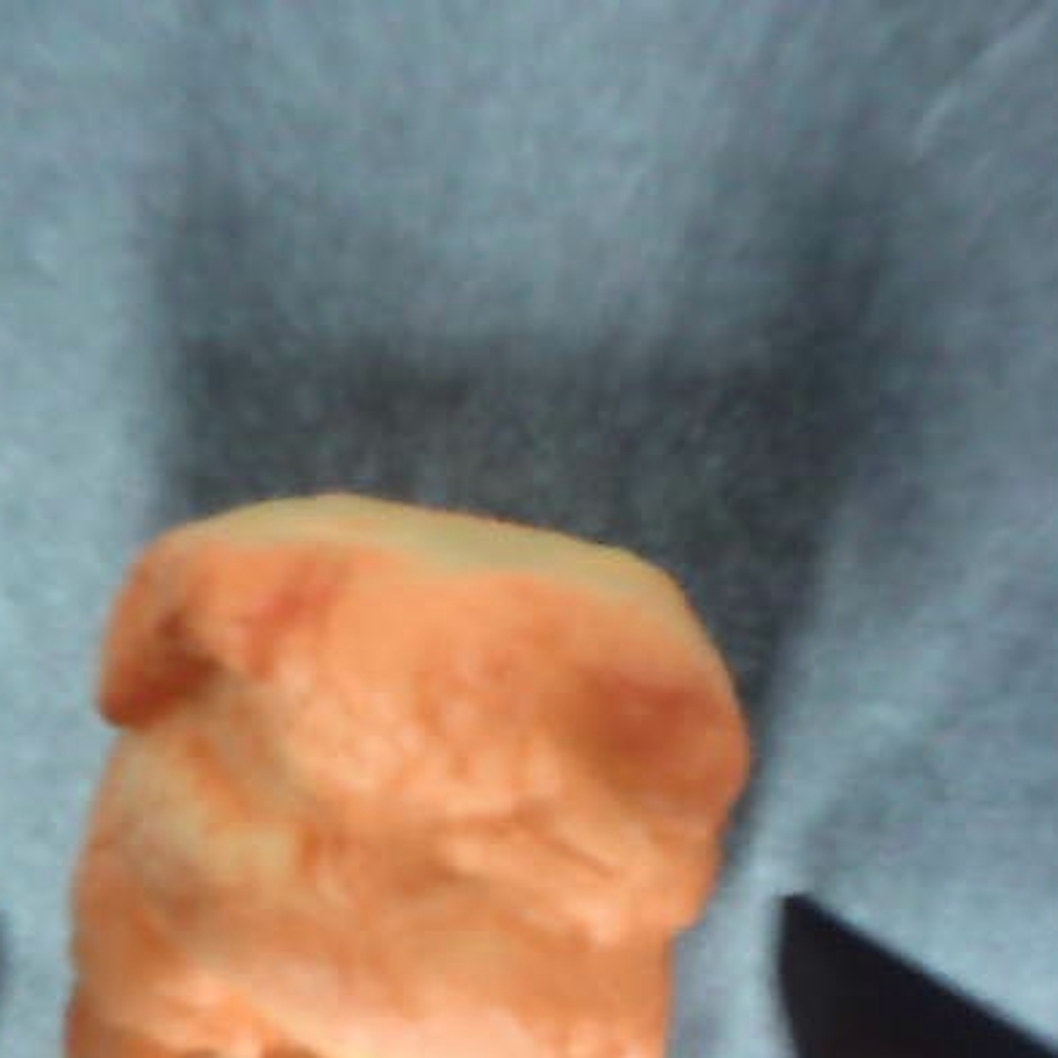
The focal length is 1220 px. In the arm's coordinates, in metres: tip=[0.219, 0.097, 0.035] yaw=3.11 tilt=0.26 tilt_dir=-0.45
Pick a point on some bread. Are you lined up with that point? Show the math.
Bread: at (401, 948)
Spot straight below the gripper: (391, 938)
Gap right in the picture ≈ 0.008 m
Gap up in the picture ≈ 0.017 m
Picture right, in the arm's axes = (cos(yaw), sin(yaw)) = (cos(3.11), sin(3.11)) = (-1.000, 0.032)
Picture up, in the arm's axes = (-sin(yaw), cos(yaw)) = (-0.032, -1.000)
Move = gap right × picture right + gap up × picture up = 0.008 × (-1.000, 0.032) + 0.017 × (-0.032, -1.000) = (-0.009, -0.017) m
New position = tip + move = (0.219, 0.097) + (-0.009, -0.017) = (0.210, 0.080) m
Distance to move = √((-0.009)² + (-0.017)²) = 0.019 m
Lined up (within 0.02 m)? 0.019 < 0.02, so yes
